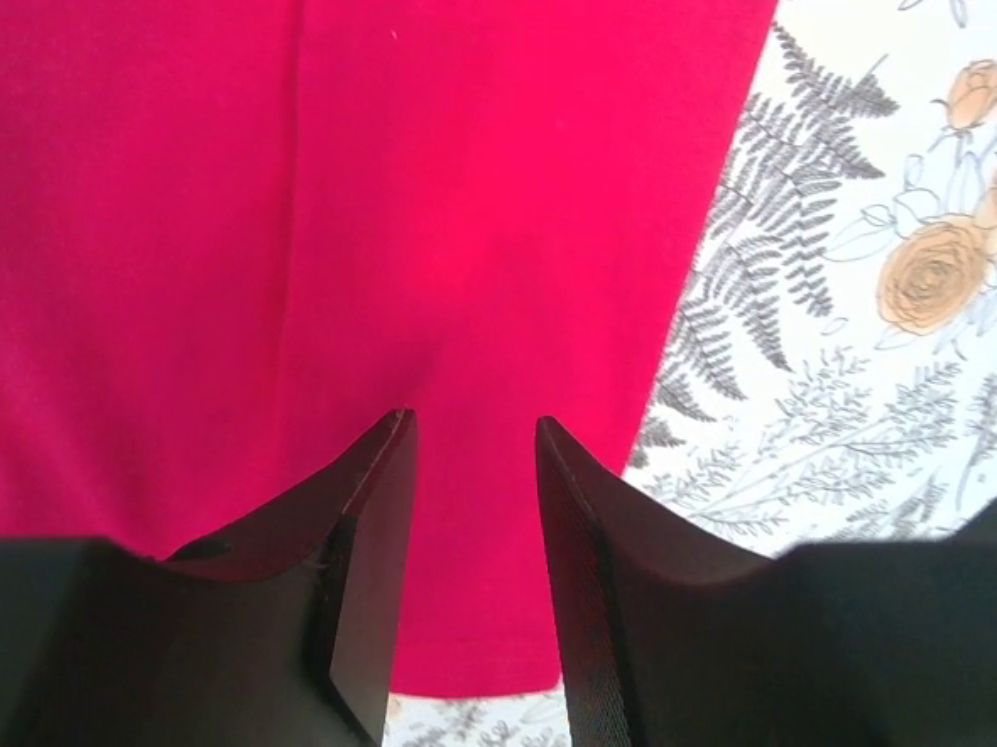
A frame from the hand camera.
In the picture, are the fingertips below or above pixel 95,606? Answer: In the picture, the fingertips are above pixel 95,606.
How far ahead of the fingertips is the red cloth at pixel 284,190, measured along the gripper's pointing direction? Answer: 57 mm more.
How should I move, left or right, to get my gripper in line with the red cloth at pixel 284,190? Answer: It's left for the red cloth at pixel 284,190.
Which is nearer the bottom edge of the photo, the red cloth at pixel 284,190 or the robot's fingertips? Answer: The robot's fingertips are closer to the bottom edge than the red cloth at pixel 284,190.
